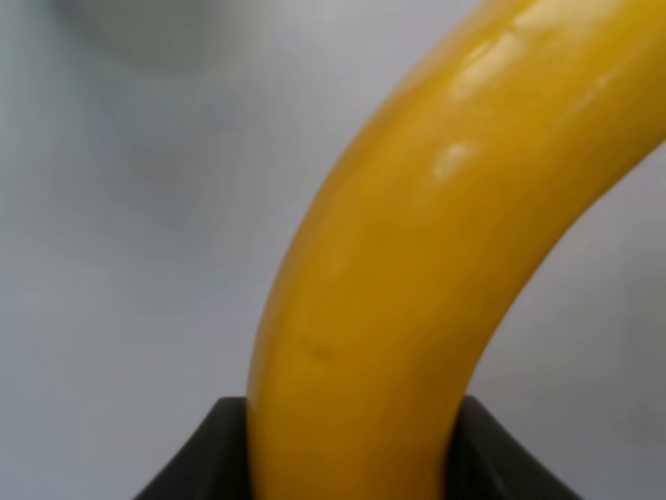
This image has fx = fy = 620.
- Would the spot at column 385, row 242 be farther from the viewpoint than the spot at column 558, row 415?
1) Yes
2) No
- 2
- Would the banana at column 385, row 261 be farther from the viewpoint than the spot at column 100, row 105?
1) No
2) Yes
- 1
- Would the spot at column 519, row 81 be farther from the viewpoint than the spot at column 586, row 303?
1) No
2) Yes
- 1
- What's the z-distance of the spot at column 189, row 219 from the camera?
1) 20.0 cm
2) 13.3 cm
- 1
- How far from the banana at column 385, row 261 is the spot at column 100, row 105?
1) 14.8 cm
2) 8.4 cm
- 1
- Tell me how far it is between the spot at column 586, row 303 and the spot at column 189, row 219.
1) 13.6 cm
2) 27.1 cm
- 1
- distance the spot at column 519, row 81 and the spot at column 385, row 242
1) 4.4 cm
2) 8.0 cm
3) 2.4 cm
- 3
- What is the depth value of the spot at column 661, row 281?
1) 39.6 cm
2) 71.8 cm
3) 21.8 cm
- 3
